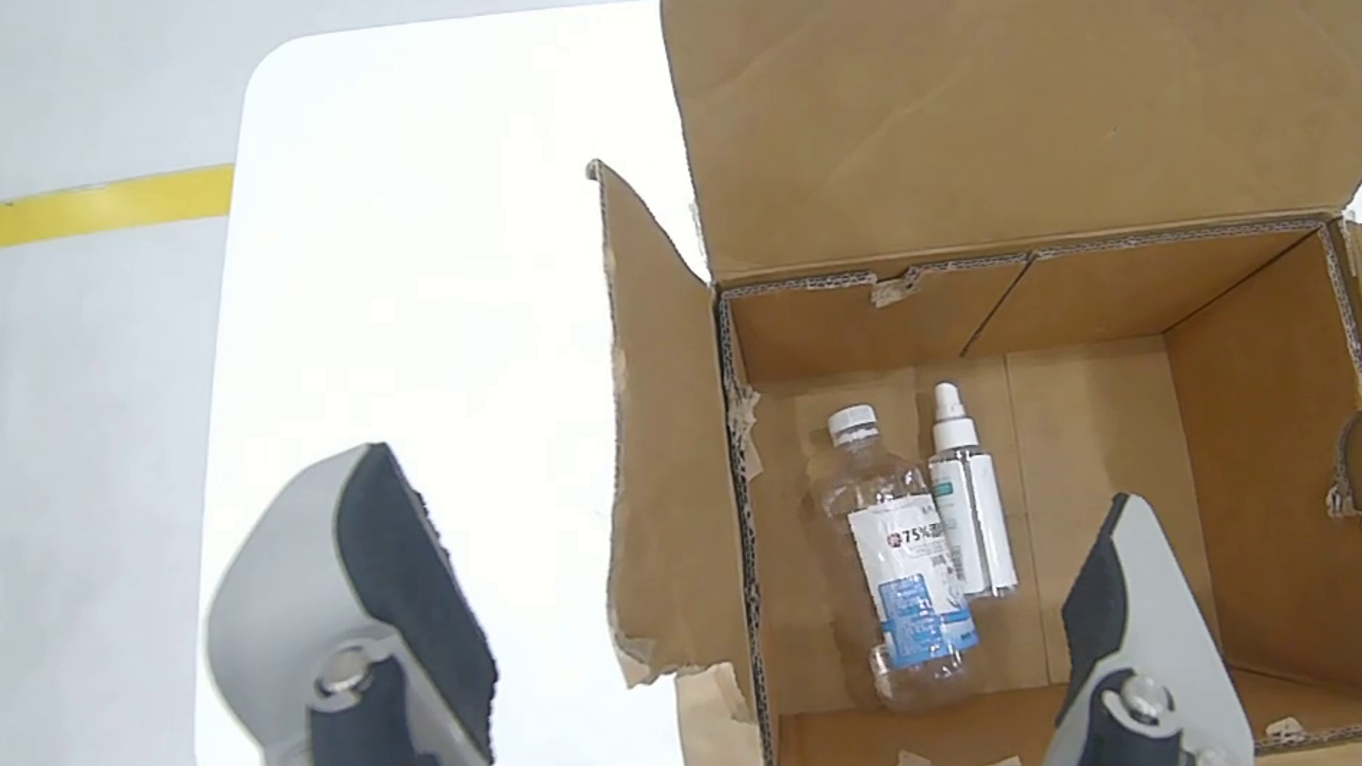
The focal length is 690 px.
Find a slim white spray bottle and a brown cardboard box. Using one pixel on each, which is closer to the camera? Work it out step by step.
Slim white spray bottle: pixel (968, 508), depth ≈ 42.0 cm
Brown cardboard box: pixel (1276, 508), depth ≈ 36.9 cm
Compare the depths: 36.9 < 42.0
Closer to the camera: brown cardboard box
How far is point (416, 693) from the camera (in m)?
0.083
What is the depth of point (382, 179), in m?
0.512
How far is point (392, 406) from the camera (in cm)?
48.7
